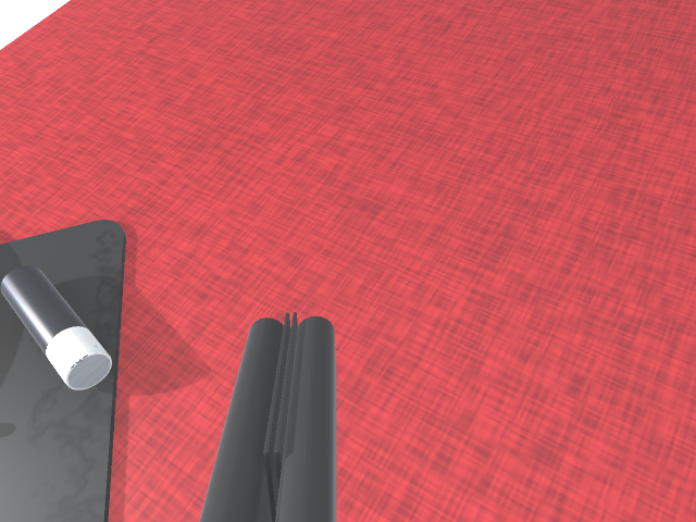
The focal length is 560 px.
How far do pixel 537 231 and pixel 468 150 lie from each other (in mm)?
58

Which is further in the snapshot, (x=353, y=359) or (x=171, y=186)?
(x=171, y=186)

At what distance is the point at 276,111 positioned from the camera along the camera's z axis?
0.32 m

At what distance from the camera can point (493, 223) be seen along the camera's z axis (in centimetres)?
24.9

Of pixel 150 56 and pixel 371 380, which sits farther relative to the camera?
pixel 150 56

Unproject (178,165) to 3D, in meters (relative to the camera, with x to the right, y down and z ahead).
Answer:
(-0.091, -0.051, 0.302)

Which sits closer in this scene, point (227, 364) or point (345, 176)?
point (227, 364)

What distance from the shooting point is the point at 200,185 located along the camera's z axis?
0.29m

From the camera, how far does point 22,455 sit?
0.700 ft

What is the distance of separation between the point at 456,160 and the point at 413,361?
109 millimetres

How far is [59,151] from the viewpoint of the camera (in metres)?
0.32

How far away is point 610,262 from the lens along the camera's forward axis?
0.749ft

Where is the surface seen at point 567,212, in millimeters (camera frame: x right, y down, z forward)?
(96, -21, 246)

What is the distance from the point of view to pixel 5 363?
0.24 m

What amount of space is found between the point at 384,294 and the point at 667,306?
108 mm

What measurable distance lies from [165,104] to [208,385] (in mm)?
189

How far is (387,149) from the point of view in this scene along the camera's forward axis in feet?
0.94
